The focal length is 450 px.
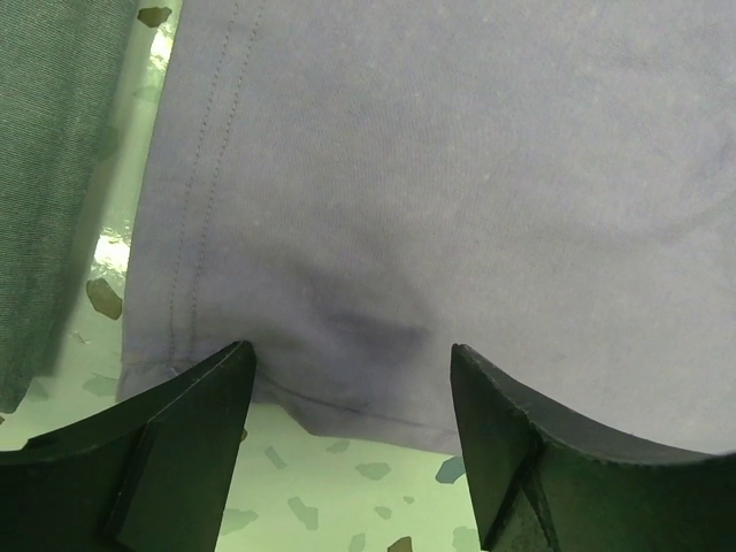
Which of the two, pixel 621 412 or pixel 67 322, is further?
pixel 621 412

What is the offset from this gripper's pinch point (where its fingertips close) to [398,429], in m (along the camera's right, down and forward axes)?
(0.017, 0.034, 0.026)

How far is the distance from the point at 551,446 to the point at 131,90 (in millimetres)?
138

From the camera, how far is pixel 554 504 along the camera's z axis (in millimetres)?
65

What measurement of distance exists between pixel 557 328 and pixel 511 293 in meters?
0.028

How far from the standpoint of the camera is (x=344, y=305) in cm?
15.7

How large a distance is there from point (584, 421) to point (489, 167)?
0.100m

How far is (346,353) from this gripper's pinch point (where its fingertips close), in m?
0.014

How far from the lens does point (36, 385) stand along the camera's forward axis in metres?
0.137

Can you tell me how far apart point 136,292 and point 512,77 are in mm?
143

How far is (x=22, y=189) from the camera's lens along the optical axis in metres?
0.107

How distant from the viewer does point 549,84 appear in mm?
157

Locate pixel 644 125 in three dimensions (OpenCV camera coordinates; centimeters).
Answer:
(10.4, -5.9, 17.1)

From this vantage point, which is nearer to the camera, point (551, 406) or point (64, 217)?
point (551, 406)

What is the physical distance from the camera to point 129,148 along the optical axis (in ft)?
0.425

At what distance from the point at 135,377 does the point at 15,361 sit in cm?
3.3

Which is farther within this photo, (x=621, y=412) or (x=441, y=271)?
(x=621, y=412)

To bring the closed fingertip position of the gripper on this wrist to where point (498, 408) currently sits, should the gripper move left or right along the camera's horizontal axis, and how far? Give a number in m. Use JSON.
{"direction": "right", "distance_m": 0.034}

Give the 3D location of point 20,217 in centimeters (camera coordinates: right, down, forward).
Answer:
(-8.7, -1.5, 10.9)

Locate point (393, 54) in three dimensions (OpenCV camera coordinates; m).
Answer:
(0.006, -0.072, 0.142)

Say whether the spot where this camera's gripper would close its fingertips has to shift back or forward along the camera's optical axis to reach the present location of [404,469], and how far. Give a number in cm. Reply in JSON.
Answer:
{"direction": "forward", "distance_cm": 3.1}

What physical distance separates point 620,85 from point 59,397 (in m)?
0.221

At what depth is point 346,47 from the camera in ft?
0.452

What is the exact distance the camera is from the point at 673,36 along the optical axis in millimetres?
165

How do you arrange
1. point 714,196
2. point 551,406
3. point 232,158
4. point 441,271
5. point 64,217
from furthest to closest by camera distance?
point 714,196 → point 441,271 → point 232,158 → point 64,217 → point 551,406

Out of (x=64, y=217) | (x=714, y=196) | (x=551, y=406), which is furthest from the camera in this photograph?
(x=714, y=196)

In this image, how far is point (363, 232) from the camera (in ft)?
0.501
